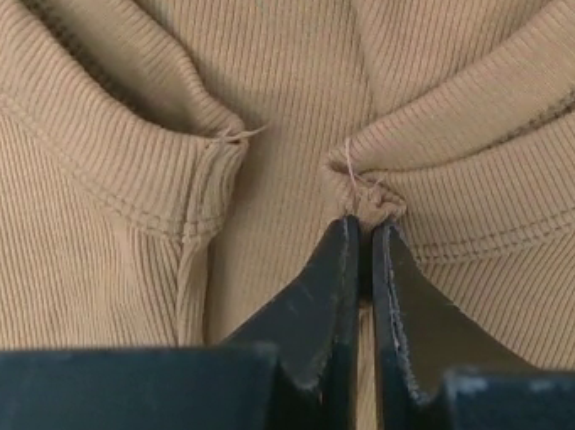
How far does the camera sit from the spot at (162, 32)? Answer in cm. Format: JSON
Answer: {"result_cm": 14.0}
In this image, which is closer: the spot at (130, 294) or the spot at (137, 132)? Format: JSON
Answer: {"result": "spot at (137, 132)"}
What's the camera's distance to the spot at (241, 282)? Answer in cm. Format: JSON
Answer: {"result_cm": 16.6}
Which has the lower depth value, the spot at (159, 326) or the spot at (292, 85)? Format: JSON
Answer: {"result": "spot at (292, 85)"}
How far does the camera sit from the spot at (49, 204)? Answer in cm. Format: JSON
Answer: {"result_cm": 16.3}
So how far is the spot at (162, 32) from the spot at (292, 85)? Answer in cm. Format: JSON
Answer: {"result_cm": 2.9}
